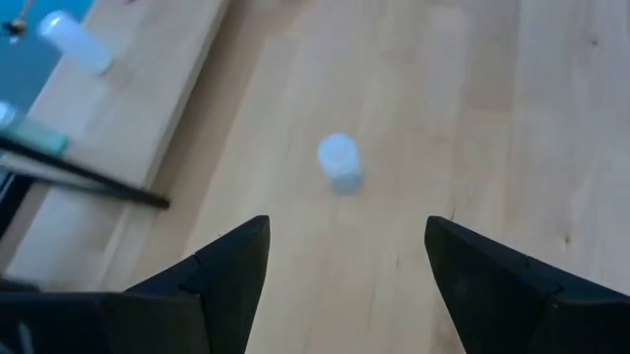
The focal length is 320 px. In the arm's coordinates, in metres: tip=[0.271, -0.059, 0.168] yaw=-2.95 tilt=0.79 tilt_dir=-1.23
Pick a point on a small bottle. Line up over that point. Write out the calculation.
Small bottle: at (338, 151)
Going straight down, the gripper lands at: (364, 289)
Error right in the image ≈ -0.013 m
Error up in the image ≈ 0.098 m
Image right, in the arm's axes = (cos(yaw), sin(yaw)) = (cos(-2.95), sin(-2.95)) = (-0.982, -0.190)
Image up, in the arm's axes = (-sin(yaw), cos(yaw)) = (0.190, -0.982)
Move = error right × image right + error up × image up = -0.013 × (-0.982, -0.190) + 0.098 × (0.190, -0.982) = (0.031, -0.094) m
Target = tip + move = (0.271, -0.059) + (0.031, -0.094) = (0.302, -0.153) m
Length of the move = √(0.031² + (-0.094)²) = 0.099 m
Lined up to begin with (within 0.02 m)? 0.099 ≥ 0.02, so no
